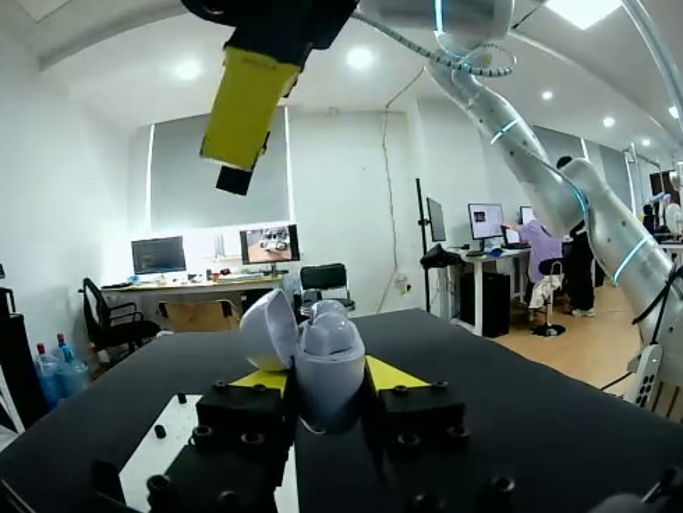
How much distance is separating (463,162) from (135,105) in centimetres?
347.1

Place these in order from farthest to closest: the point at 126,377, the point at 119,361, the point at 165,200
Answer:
the point at 165,200 → the point at 119,361 → the point at 126,377

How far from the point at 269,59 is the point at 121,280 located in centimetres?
316.2

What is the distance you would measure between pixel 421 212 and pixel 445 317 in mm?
1097

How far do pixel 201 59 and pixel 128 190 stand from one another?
1.702 m

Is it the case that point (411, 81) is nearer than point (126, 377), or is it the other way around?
point (126, 377)

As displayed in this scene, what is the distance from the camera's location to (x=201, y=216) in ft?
8.789

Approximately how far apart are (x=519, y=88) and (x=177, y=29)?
10.483 ft

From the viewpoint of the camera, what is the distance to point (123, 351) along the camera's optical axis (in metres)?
1.823

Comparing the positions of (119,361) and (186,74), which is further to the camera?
(186,74)

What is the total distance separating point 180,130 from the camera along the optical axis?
8.588 feet

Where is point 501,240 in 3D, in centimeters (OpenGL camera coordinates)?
(161.7, 15.2, -266.1)

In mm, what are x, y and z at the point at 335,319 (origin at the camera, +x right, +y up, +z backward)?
(-2, -23, -105)

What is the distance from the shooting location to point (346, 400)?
0.288 ft

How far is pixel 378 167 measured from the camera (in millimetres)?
2949

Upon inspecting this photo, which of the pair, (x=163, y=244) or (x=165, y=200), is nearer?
(x=163, y=244)

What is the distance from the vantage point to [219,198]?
8.878 feet

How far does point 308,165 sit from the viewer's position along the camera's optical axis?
2.840m

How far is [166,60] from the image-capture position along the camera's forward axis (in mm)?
1579

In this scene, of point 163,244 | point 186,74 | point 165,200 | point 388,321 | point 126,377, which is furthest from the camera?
point 165,200

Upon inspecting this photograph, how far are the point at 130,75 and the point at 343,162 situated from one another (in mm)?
2232

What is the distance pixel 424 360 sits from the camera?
0.414 m

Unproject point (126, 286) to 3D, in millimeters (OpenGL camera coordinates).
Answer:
(-1884, -279, -2069)
